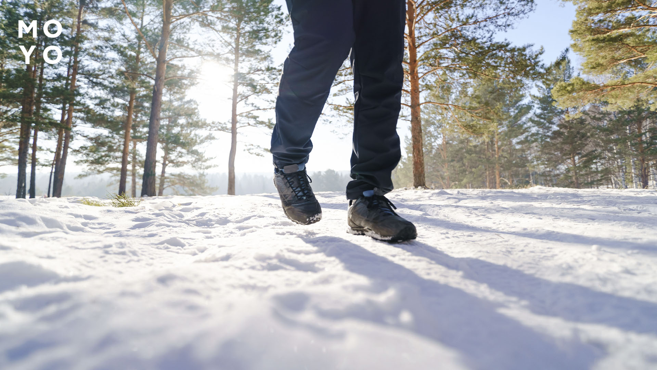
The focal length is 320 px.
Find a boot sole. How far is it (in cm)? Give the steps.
Location: (392, 239)
Endpoints: (347, 231), (416, 237)
Size in the image = √((416 - 347)² + (237 - 231)²) = 69 px
True size ≈ 23.3 cm
Depth = focal length × true size / size in the image = 320 × 23.3 / 69 = 108.1 cm
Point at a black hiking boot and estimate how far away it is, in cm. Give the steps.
Location: (378, 220)
Endpoints: (349, 208), (416, 235)
Size in the image = √((416 - 349)² + (235 - 208)²) = 72 px
True size ≈ 25.8 cm
Depth = focal length × true size / size in the image = 320 × 25.8 / 72 = 114.7 cm
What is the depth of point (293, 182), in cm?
121.1
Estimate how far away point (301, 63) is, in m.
1.158
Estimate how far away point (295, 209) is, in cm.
118.2
